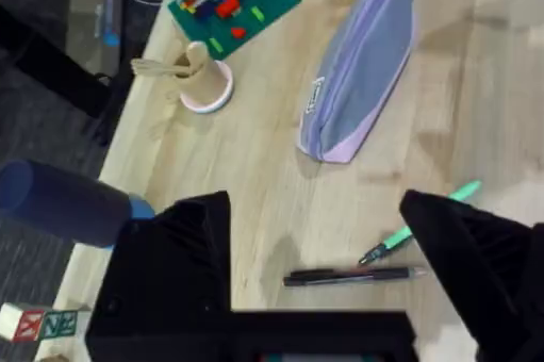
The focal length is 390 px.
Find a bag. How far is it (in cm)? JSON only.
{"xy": [369, 48], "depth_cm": 39.4}
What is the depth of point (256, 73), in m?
0.54
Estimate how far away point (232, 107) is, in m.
0.53
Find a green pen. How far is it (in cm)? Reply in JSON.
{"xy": [381, 251], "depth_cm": 40.0}
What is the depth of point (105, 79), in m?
1.73
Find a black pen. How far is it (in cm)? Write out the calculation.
Position in the image: (317, 276)
Opposite edges: (283, 279), (424, 270)
Span in pixels = sqrt((424 - 283)^2 + (279 - 270)^2) = 141 px
Actual span: about 14.3 cm
Depth = focal length * actual span / span in pixels = 390 * 14.3 / 141 = 39.6 cm
